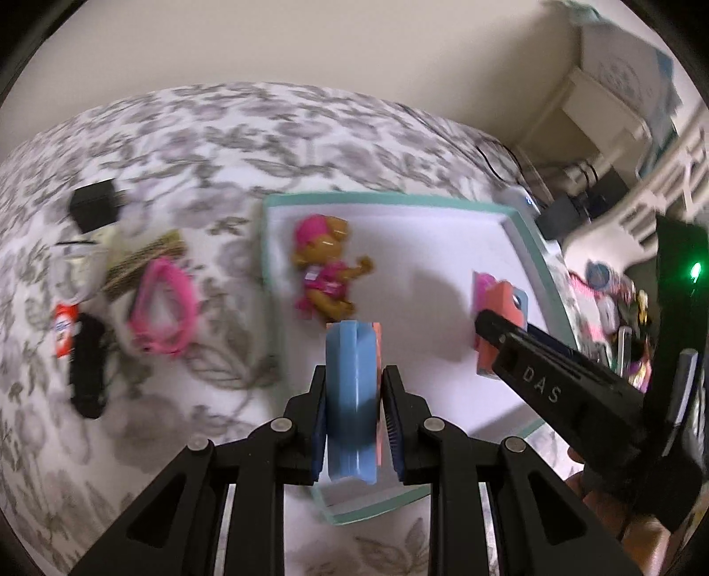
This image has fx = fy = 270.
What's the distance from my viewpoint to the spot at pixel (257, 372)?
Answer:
About 17.1 centimetres
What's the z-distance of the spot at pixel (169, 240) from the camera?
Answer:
About 16.8 centimetres
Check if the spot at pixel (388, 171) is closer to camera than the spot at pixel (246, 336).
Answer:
No
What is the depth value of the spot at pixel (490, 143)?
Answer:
About 42.3 centimetres
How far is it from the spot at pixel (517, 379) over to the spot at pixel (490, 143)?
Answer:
About 52.5 centimetres
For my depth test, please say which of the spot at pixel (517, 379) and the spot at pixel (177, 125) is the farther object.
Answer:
The spot at pixel (177, 125)
